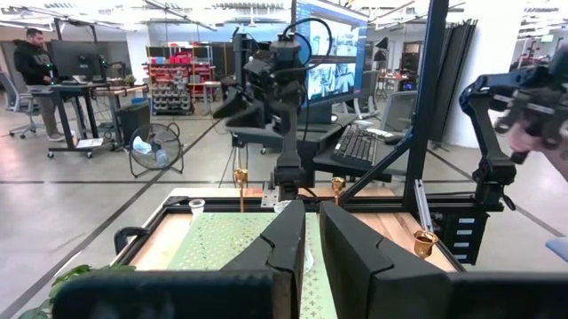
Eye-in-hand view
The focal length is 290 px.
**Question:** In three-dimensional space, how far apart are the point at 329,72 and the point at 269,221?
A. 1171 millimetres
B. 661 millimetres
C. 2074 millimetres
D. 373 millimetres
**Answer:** B

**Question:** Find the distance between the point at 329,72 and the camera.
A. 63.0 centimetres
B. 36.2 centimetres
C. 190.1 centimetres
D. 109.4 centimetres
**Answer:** D

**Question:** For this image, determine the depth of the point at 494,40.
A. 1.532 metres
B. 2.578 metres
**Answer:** B

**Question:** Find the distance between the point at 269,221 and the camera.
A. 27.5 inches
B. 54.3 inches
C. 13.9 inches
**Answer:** A

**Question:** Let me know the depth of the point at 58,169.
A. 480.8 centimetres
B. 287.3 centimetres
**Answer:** B

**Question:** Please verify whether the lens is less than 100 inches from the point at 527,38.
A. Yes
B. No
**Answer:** B

